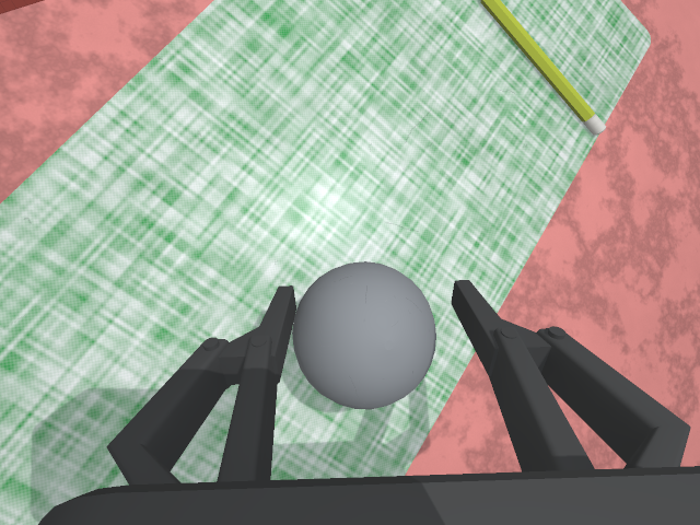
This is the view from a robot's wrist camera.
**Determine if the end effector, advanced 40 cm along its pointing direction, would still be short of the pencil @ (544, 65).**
No

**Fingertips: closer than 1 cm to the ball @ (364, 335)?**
No

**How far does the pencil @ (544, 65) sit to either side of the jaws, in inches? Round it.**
Right 5 in

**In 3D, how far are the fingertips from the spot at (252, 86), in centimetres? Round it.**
14 cm

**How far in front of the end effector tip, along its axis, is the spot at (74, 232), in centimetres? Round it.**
3 cm

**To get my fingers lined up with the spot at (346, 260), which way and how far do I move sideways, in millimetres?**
Left 12 mm

